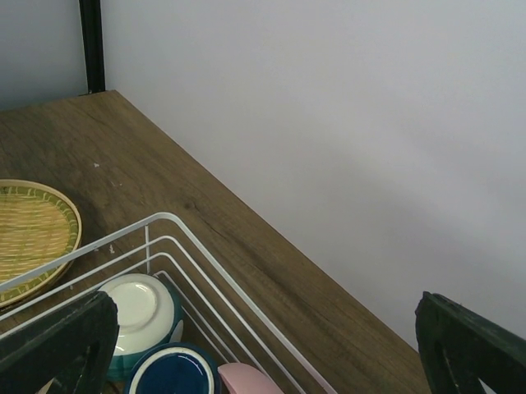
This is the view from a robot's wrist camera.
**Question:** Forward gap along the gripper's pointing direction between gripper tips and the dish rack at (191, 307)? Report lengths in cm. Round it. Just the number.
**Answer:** 26

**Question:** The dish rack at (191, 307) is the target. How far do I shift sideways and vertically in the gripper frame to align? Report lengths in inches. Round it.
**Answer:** left 4 and down 10

